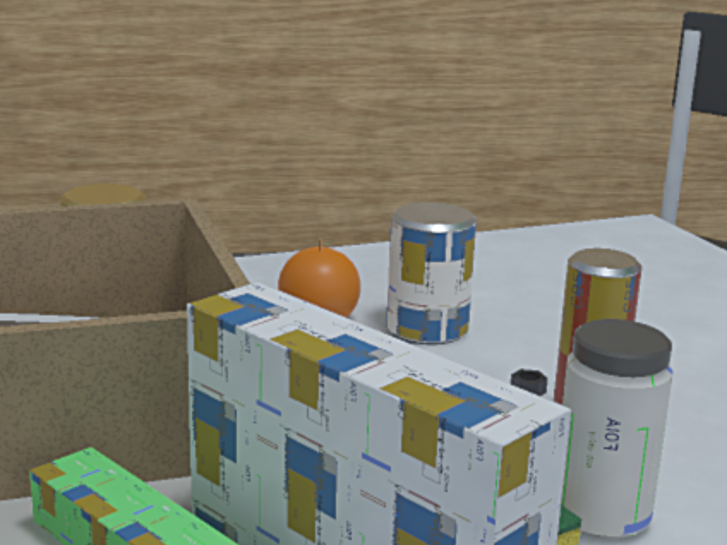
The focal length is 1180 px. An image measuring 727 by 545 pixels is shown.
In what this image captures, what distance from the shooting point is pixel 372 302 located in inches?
44.11

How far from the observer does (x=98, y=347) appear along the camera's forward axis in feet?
2.456

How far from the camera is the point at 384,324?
1070 mm

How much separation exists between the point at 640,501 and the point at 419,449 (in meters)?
0.219

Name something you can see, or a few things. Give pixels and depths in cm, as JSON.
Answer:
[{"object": "jar", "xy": [616, 424], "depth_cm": 71.7}]

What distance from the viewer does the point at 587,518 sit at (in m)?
0.744

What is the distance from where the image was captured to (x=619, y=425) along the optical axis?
0.717m

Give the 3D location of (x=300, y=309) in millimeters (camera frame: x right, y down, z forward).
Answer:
(-37, 22, 694)

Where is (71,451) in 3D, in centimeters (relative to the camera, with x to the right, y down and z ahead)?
(-19.1, 11.7, 76.7)

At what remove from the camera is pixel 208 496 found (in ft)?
2.391

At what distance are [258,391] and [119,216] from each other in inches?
14.25

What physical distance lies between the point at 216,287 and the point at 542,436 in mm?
374

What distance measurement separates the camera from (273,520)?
68.6 cm

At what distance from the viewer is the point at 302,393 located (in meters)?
0.640
